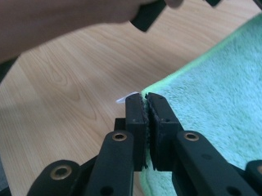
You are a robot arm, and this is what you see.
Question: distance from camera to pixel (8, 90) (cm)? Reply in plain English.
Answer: In camera coordinates, pixel (8, 90) has a depth of 24.8 cm.

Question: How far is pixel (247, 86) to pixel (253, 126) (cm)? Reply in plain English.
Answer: Measured in 3D, the distance from pixel (247, 86) to pixel (253, 126) is 4.1 cm.

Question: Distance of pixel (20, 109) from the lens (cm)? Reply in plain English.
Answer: The depth of pixel (20, 109) is 22.2 cm.

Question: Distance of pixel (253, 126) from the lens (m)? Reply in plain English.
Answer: Relative to the camera, pixel (253, 126) sits at a depth of 0.178 m.

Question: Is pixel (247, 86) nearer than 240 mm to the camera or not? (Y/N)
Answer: Y

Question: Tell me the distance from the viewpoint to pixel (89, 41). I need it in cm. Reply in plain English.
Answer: In this image, the depth of pixel (89, 41) is roughly 31.9 cm.

